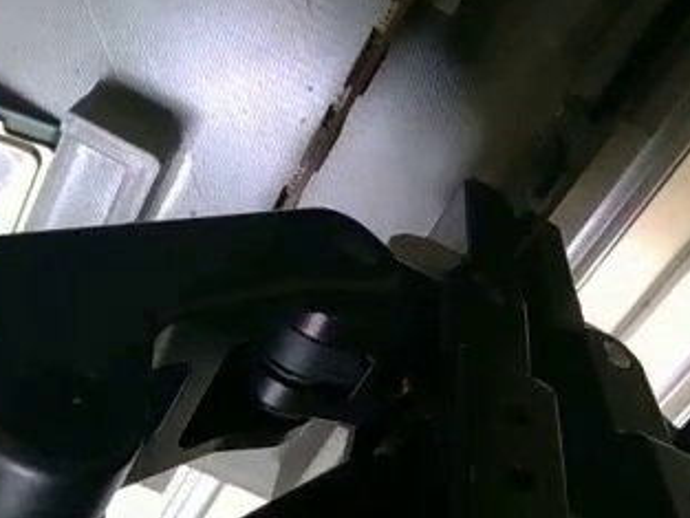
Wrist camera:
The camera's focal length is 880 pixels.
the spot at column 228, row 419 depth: 104 millimetres
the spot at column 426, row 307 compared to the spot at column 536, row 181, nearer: The spot at column 426, row 307
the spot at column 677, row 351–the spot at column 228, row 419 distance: 114 millimetres
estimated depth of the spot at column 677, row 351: 179 millimetres
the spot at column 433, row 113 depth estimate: 154 millimetres
